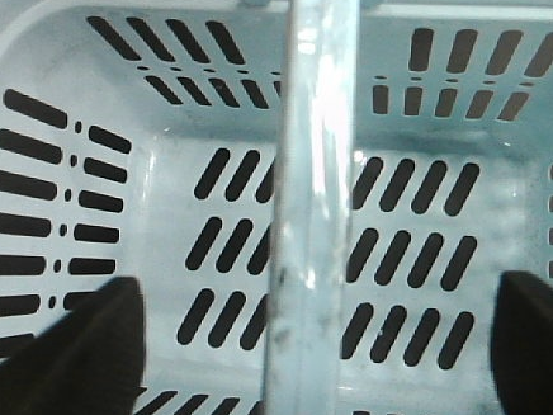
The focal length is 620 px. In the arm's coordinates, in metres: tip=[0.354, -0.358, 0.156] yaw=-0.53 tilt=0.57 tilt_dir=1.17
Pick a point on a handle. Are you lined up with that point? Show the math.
Handle: pixel (315, 155)
Going straight down, the gripper lands at: (322, 322)
Error right in the image ≈ -0.001 m
Error up in the image ≈ 0.030 m
Image right, in the arm's axes = (cos(yaw), sin(yaw)) = (cos(-0.53), sin(-0.53)) = (0.863, -0.506)
Image up, in the arm's axes = (-sin(yaw), cos(yaw)) = (0.506, 0.863)
Move = error right × image right + error up × image up = -0.001 × (0.863, -0.506) + 0.030 × (0.506, 0.863) = (0.014, 0.026) m
New position = tip + move = (0.354, -0.358) + (0.014, 0.026) = (0.368, -0.332) m
Distance to move = √(0.014² + 0.026²) = 0.030 m
Lined up (within 0.02 m)? 0.030 ≥ 0.02, so no
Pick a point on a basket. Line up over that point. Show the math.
Basket: pixel (534, 111)
Going straight down, the gripper lands at: (322, 322)
Error right in the image ≈ 0.090 m
Error up in the image ≈ 0.088 m
Image right, in the arm's axes = (cos(yaw), sin(yaw)) = (cos(-0.53), sin(-0.53)) = (0.863, -0.506)
Image up, in the arm's axes = (-sin(yaw), cos(yaw)) = (0.506, 0.863)
Move = error right × image right + error up × image up = 0.090 × (0.863, -0.506) + 0.088 × (0.506, 0.863) = (0.122, 0.030) m
New position = tip + move = (0.354, -0.358) + (0.122, 0.030) = (0.476, -0.328) m
Distance to move = √(0.122² + 0.030²) = 0.126 m
Already lined up (within 0.02 m)? 0.126 ≥ 0.02, so no
